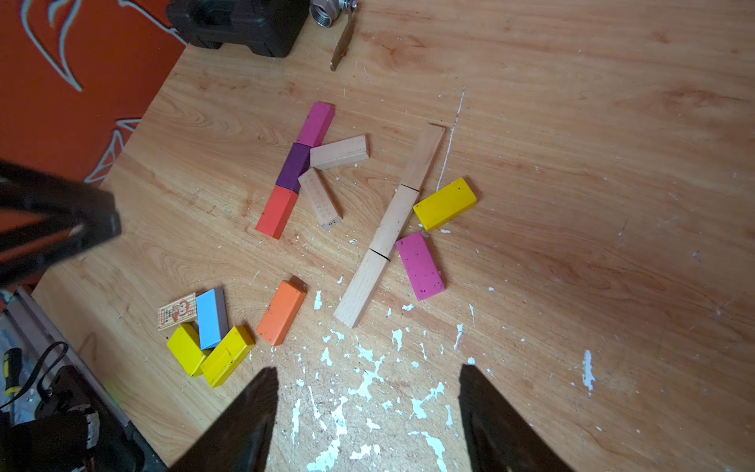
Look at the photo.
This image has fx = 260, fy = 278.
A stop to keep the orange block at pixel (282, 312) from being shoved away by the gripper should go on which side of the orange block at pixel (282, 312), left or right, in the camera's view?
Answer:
Left
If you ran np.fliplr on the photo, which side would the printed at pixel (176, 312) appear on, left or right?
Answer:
Right
